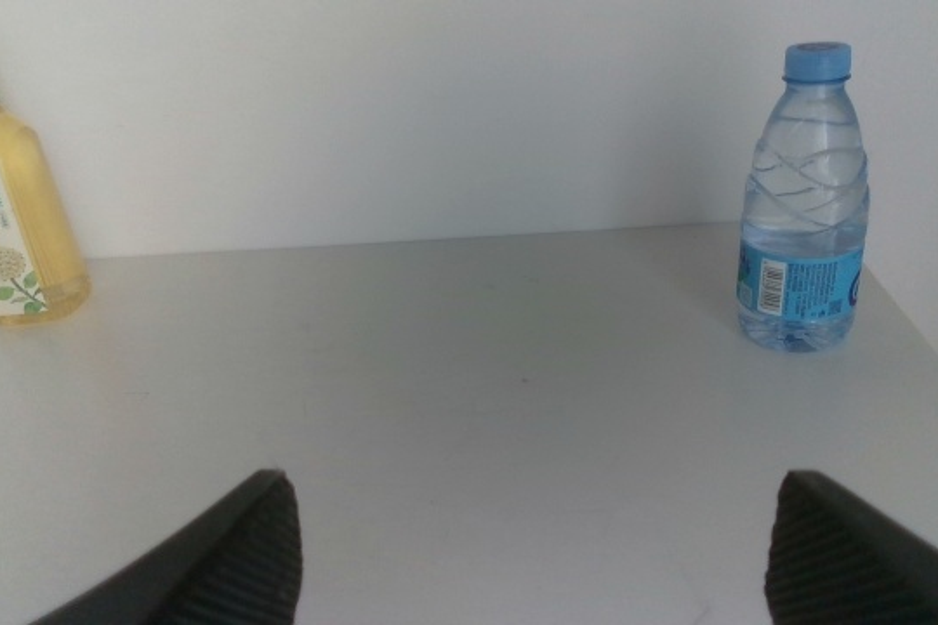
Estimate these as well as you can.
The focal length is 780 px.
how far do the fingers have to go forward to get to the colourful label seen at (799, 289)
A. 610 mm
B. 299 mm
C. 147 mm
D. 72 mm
B

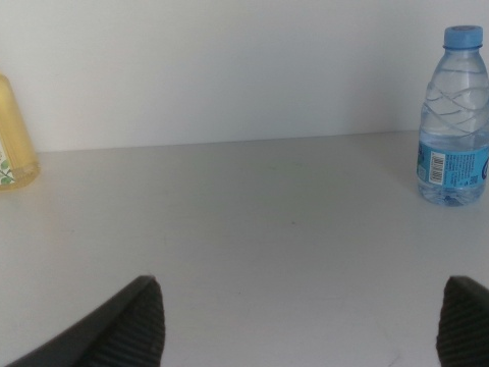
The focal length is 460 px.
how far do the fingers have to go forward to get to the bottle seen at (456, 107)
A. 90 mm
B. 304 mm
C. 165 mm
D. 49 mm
B

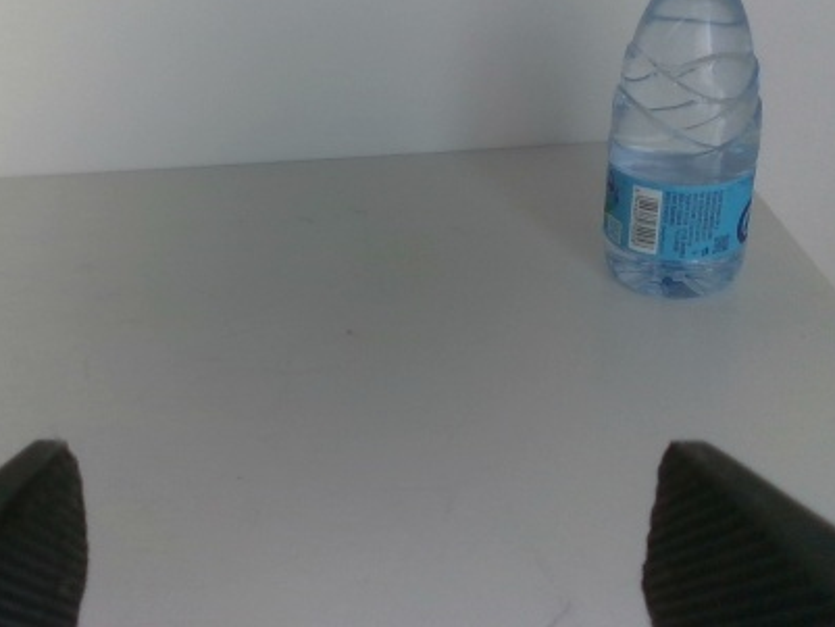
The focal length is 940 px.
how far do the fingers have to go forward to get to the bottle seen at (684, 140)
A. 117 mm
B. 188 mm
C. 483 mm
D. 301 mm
D

